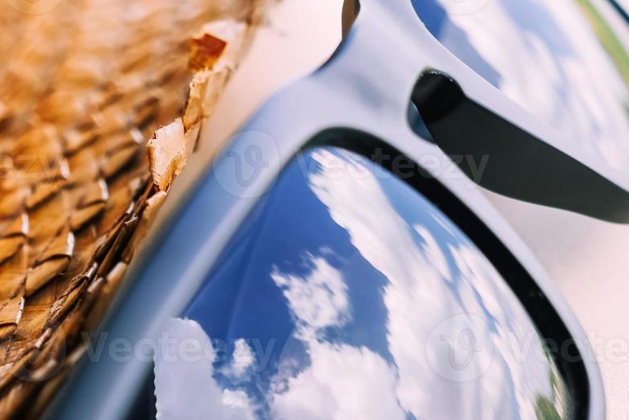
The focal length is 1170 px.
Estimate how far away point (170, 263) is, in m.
0.105
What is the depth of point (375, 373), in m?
0.113
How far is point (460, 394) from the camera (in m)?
0.119
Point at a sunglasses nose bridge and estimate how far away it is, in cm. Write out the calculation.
Pixel: (377, 64)
Edges: (363, 6), (392, 119)
Apparent span = √((392 − 363)² + (119 − 6)²) = 117 px
Physical span ≈ 1.3 cm
Depth = focal length × physical span / apparent span = 1170 × 1.3 / 117 = 13.0 cm
